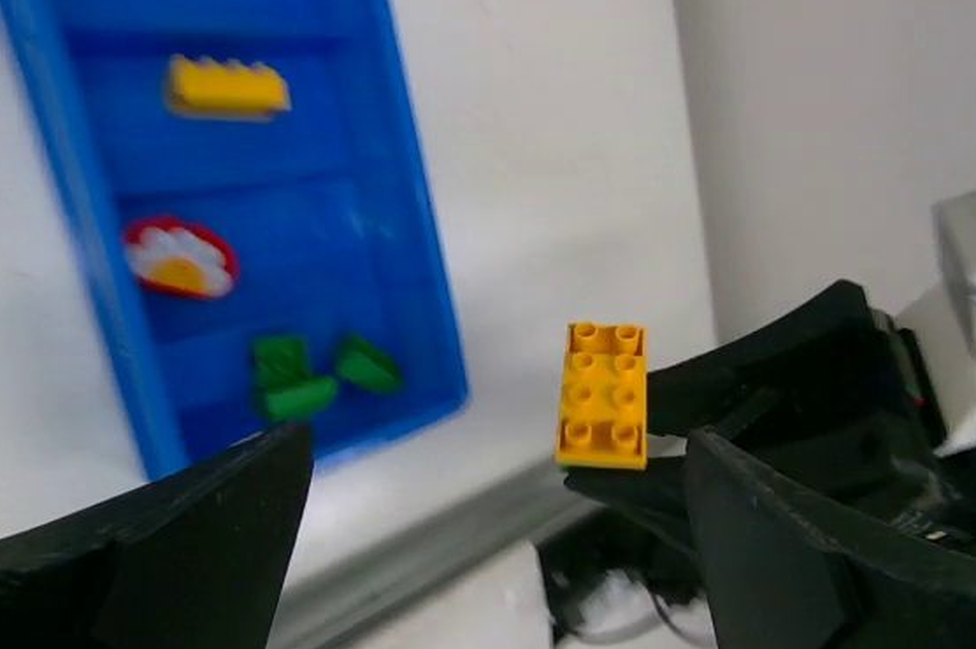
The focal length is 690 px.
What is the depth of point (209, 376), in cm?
43.1
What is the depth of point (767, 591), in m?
0.097
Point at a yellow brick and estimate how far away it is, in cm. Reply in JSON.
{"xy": [601, 430], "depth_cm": 24.7}
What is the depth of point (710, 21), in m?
0.779
